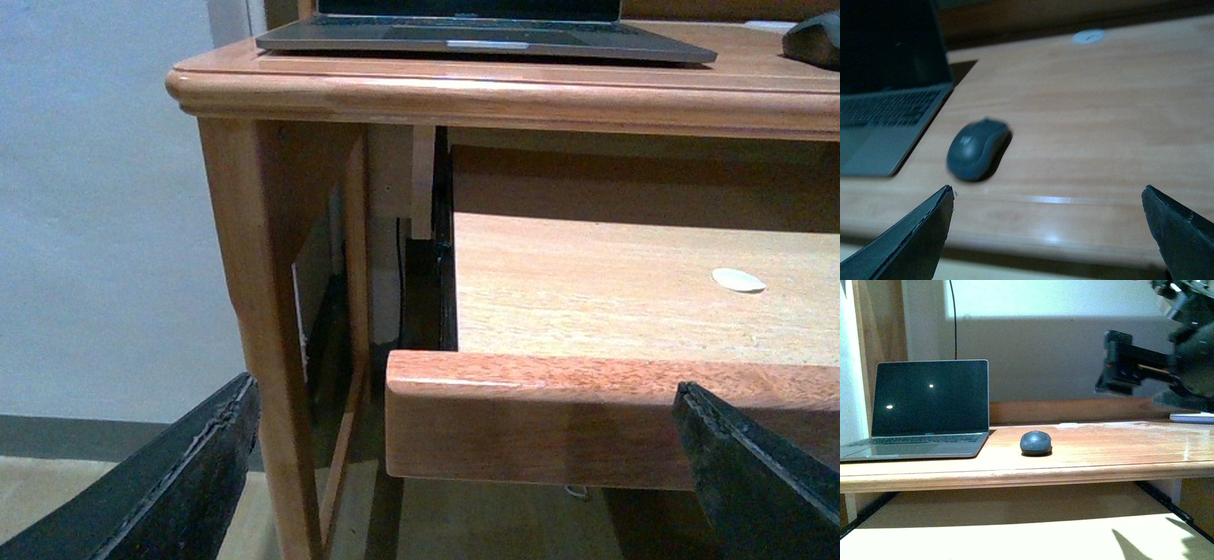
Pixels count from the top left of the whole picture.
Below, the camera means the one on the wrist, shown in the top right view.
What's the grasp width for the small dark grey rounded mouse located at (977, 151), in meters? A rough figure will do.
0.05

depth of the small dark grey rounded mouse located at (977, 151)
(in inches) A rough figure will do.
10

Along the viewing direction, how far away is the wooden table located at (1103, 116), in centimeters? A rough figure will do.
32

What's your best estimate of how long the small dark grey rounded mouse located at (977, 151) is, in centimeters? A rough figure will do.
9

